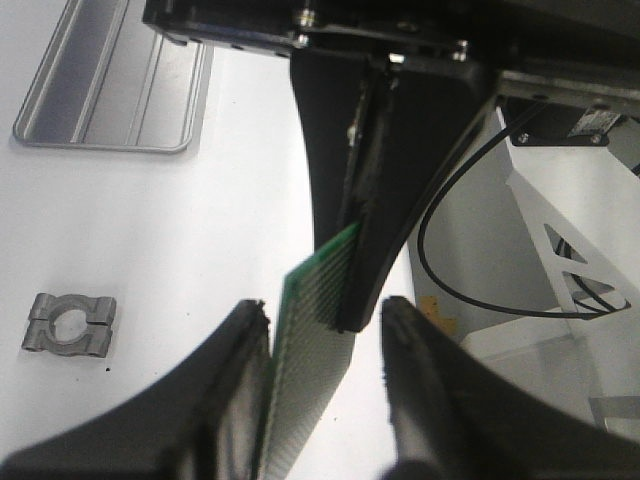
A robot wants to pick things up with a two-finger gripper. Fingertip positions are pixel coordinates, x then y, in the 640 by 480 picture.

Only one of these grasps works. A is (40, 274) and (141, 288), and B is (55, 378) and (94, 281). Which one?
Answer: B

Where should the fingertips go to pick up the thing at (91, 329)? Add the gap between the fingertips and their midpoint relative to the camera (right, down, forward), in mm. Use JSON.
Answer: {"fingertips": [[58, 374], [84, 283]], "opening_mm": 64, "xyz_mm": [-169, 74, 337]}

